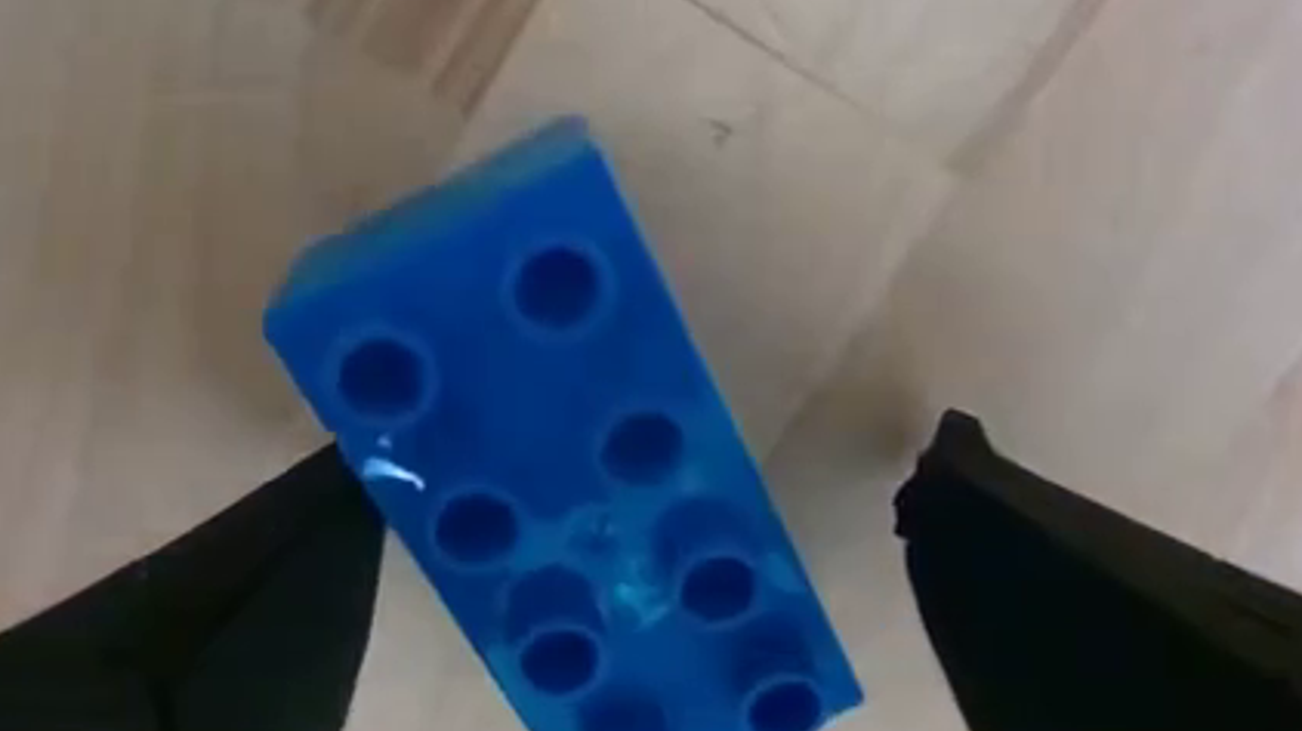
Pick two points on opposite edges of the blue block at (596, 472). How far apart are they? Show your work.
Actual size: about 2.6 cm
Opposite edges: (419, 564), (724, 407)
Size in the image = sqrt((724 - 419)^2 + (564 - 407)^2) = 343 px
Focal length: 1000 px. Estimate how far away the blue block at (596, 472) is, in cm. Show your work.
Distance = focal length * actual size / size in the image = 1000 * 2.6 / 343 = 7.6 cm
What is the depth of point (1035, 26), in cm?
8.8
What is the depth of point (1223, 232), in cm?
9.7
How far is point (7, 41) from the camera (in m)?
0.081
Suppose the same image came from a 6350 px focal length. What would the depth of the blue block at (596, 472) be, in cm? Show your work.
Distance = focal length * actual size / size in the image = 6350 * 2.6 / 343 = 48.1 cm
